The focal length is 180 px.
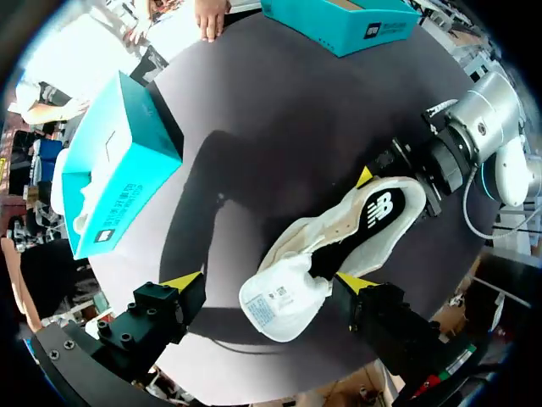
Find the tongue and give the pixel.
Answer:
(275,304)

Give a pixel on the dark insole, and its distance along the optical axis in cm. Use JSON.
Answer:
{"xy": [380, 223], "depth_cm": 23.5}

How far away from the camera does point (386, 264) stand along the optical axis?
0.27 m

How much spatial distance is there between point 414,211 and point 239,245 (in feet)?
0.93

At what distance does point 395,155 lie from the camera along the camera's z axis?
0.21 m

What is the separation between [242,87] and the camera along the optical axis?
0.30 metres

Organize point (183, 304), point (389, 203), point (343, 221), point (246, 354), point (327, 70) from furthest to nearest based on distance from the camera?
1. point (246, 354)
2. point (327, 70)
3. point (389, 203)
4. point (343, 221)
5. point (183, 304)

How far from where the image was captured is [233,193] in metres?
0.31

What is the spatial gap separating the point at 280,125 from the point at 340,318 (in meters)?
0.38

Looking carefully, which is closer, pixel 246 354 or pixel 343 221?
pixel 343 221

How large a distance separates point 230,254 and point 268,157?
0.18 meters

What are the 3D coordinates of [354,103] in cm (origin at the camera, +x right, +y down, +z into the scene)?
(16.4, -20.0, 27.5)

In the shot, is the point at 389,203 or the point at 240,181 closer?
the point at 389,203

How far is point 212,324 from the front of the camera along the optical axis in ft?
1.04

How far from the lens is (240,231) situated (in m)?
0.31

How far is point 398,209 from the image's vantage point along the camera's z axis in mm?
224

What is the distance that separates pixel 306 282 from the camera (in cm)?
19.8

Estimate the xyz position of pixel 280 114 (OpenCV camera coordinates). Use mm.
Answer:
(21, -171, 295)

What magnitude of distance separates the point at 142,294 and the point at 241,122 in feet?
1.04
